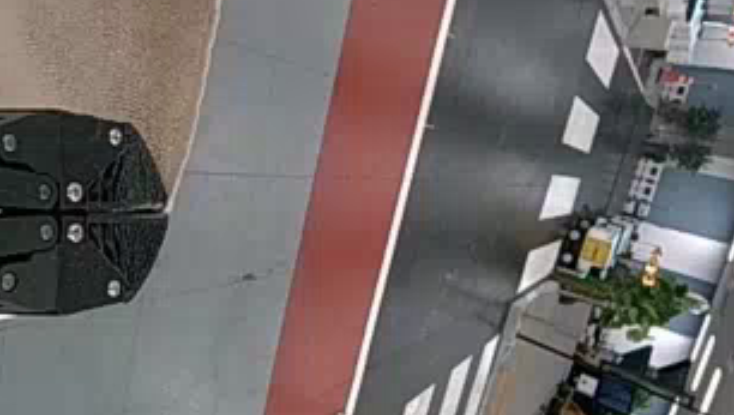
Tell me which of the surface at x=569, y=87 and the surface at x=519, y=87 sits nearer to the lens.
the surface at x=519, y=87
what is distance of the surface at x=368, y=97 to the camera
about 2.41 meters
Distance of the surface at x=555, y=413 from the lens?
about 11.19 meters
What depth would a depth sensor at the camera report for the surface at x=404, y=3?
about 2.45 meters
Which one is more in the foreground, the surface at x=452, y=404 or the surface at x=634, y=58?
the surface at x=452, y=404
